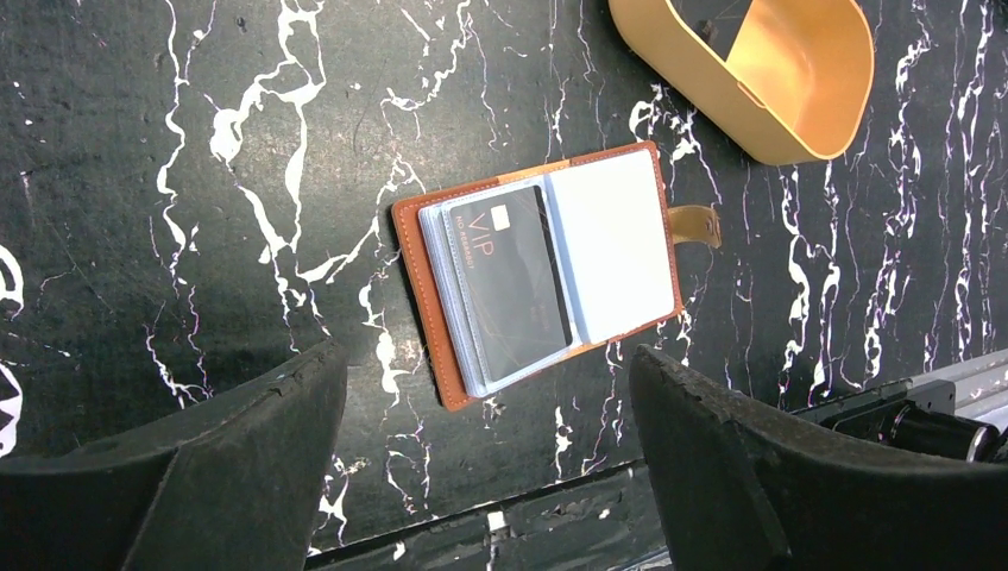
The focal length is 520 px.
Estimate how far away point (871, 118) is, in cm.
40.6
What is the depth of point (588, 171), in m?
0.267
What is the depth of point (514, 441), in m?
0.276
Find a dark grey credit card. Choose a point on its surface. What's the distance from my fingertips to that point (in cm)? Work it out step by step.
Where the fingertips would meet: pixel (486, 352), depth ~ 14.9 cm
Dark grey credit card: pixel (505, 256), depth ~ 24.7 cm
Ahead = object depth - fingertip depth = 24.7 - 14.9 = 9.8 cm
Right of the fingertips ~ 0.8 cm
Down from the fingertips ~ -3.4 cm
Total distance = sqrt(ahead**2 + right**2 + down**2) = sqrt(9.8**2 + 0.8**2 + (-3.4)**2) = 10.4 cm
